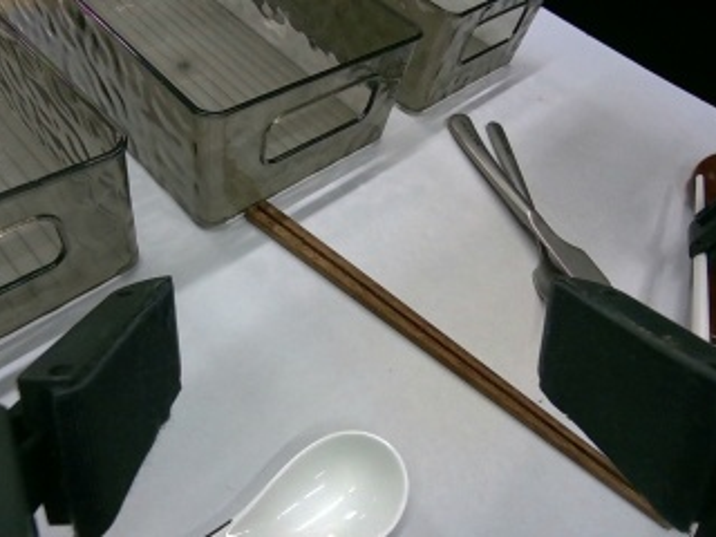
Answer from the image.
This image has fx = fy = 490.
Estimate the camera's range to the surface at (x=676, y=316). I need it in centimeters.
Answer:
30.9 cm.
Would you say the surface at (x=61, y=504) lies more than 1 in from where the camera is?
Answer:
Yes.
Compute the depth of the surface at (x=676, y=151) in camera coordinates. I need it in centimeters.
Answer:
42.3 cm.
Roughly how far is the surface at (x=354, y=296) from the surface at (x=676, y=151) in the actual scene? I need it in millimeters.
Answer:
335 mm.
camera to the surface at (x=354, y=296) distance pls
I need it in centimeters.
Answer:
25.5 cm.
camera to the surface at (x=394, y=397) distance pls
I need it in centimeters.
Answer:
23.1 cm.
